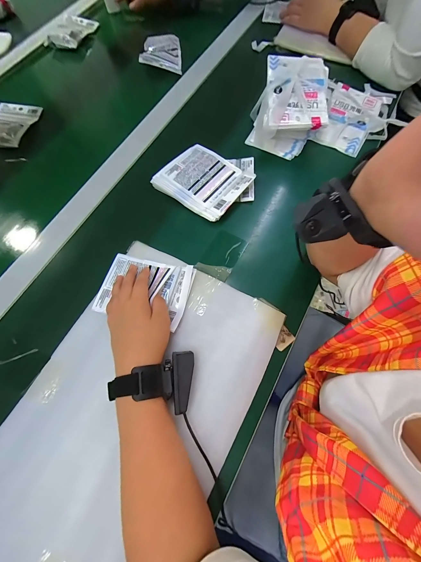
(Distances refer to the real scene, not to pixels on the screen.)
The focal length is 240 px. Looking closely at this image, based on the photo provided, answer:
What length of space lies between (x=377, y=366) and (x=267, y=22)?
828 millimetres

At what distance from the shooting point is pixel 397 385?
21.1cm

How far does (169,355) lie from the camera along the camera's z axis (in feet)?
1.057

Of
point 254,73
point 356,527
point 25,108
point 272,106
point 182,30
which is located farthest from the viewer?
point 182,30

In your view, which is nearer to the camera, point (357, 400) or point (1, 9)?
point (357, 400)

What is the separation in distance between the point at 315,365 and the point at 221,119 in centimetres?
70.0

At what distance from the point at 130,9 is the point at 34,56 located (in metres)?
0.298

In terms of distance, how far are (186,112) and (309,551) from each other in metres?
0.864

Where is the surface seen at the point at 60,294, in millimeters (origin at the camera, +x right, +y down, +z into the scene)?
(-382, 36, 607)

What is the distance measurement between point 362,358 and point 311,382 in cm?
8.8

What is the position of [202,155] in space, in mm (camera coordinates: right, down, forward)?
(-14, -231, 438)

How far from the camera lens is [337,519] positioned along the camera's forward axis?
0.169 metres

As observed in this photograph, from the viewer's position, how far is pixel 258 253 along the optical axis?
0.403 m

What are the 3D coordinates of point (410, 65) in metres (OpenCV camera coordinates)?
(0.381, -0.410, 0.452)

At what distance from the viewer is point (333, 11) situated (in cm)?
53.6

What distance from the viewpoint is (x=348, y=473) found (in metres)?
0.196

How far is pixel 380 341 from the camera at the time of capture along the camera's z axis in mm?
278

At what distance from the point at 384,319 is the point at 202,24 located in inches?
35.69

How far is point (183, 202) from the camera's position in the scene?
1.365 ft

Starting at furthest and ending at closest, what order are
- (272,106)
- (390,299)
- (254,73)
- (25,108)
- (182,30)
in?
1. (182,30)
2. (254,73)
3. (25,108)
4. (272,106)
5. (390,299)

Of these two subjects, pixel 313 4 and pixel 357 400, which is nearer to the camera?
pixel 357 400

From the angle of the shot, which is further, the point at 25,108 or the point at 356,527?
the point at 25,108

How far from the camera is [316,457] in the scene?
0.235 m
